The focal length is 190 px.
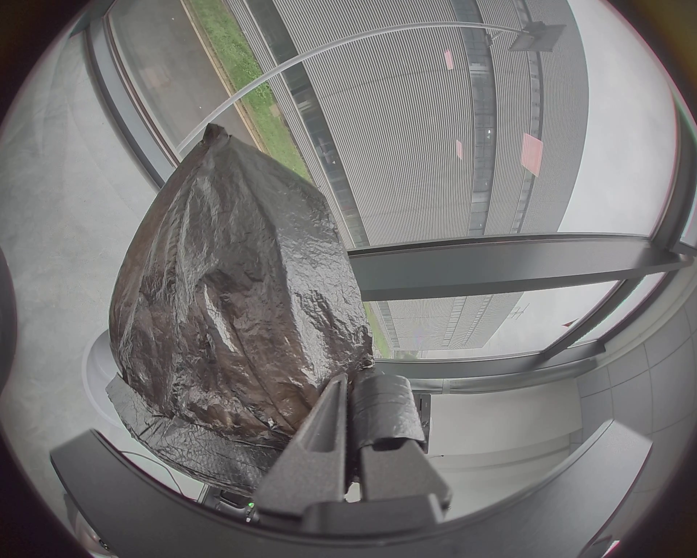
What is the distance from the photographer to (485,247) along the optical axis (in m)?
0.499

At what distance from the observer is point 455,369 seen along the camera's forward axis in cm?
147.8

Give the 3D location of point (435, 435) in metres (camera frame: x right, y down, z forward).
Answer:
(0.808, 1.468, 1.358)

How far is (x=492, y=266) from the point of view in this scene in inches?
18.03

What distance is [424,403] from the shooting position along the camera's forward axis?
152.3 centimetres

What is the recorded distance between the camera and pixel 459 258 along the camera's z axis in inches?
19.71

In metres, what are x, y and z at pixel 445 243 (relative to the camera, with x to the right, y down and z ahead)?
(0.299, -0.111, 0.543)

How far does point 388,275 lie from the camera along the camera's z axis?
54.7 centimetres

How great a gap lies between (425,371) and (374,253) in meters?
1.487

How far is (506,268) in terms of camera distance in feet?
1.459

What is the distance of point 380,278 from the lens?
0.551 m

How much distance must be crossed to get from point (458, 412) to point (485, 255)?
5.995 ft

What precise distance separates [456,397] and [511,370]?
611 millimetres

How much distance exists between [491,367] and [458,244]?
1.552 metres

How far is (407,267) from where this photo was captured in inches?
21.38

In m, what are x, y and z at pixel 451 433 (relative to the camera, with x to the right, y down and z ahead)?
(0.956, 1.460, 1.329)
